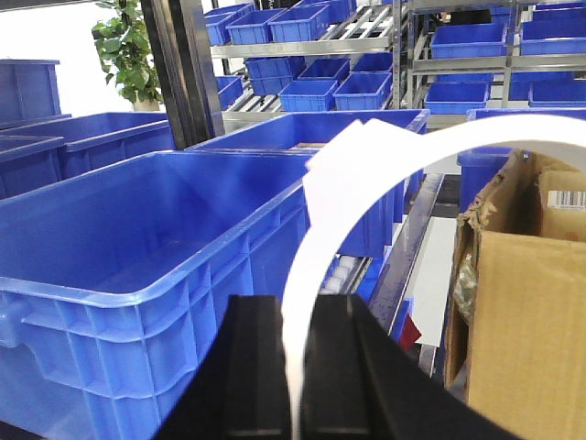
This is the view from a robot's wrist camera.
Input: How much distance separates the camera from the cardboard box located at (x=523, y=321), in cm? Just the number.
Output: 29.7
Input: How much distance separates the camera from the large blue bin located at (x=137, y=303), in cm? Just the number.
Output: 28.0
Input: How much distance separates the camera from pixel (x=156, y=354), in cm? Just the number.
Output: 30.6
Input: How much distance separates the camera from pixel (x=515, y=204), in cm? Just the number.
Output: 45.2
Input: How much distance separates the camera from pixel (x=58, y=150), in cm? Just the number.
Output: 76.1
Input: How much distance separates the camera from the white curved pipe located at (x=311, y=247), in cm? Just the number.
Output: 10.7
